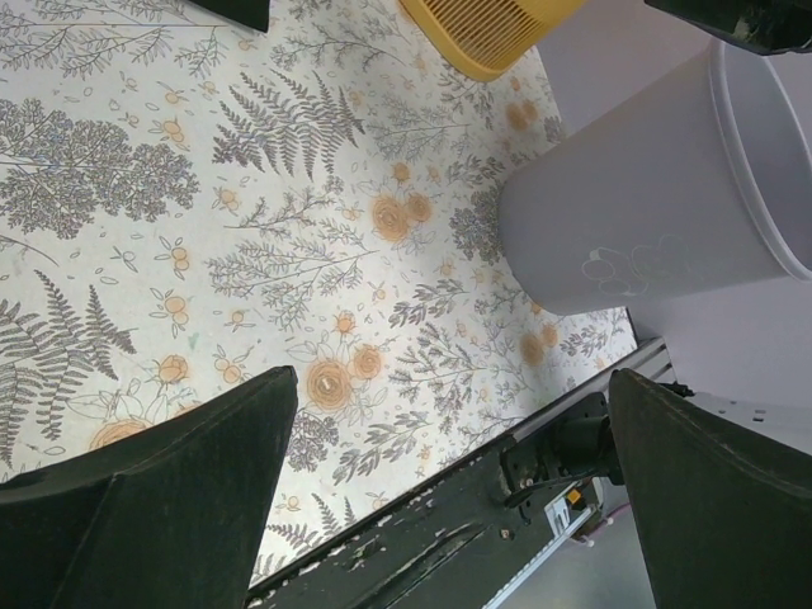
How far away is the faint flower drawing at [632, 267] from the hand's fingertips? Measure in millimetres. ~420 millimeters
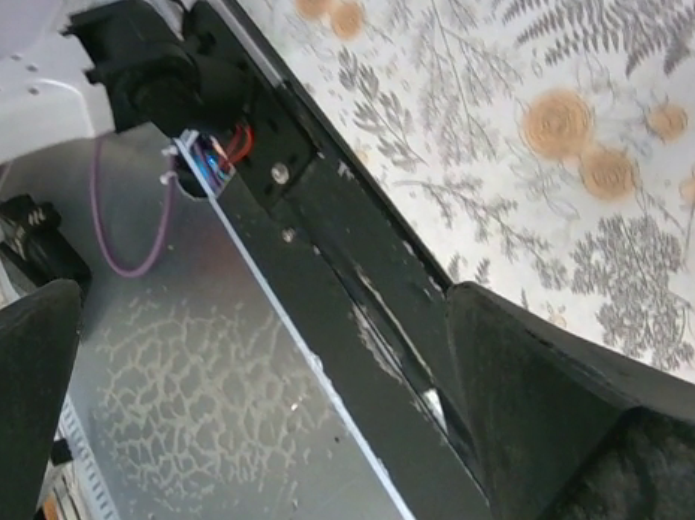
How far away is the black rail at [344, 278] from the hand's fingertips? Measure in millimetres. ~340 millimeters
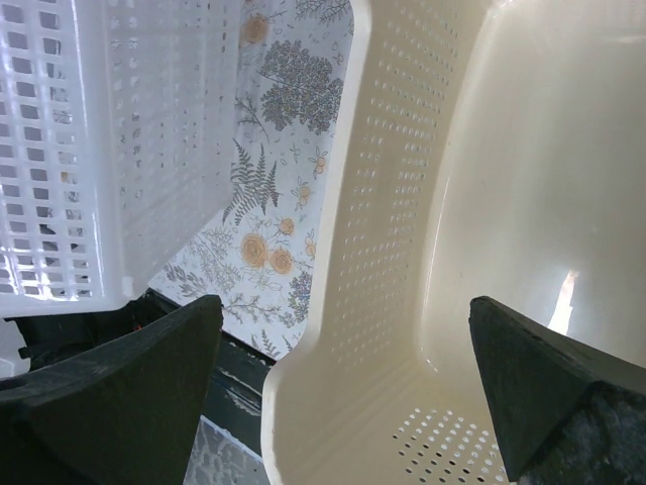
How far away is the large cream container at [622, 182] from the hand's fingertips? Measure in millimetres. ~262 millimeters
